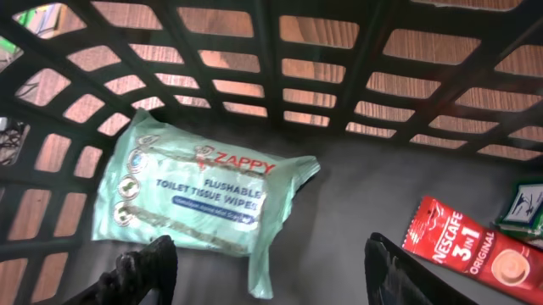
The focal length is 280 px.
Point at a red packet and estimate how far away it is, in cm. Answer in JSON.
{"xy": [459, 245], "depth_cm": 15.1}
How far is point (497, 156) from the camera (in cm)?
15.1
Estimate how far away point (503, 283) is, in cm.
14.5
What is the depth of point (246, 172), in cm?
14.8
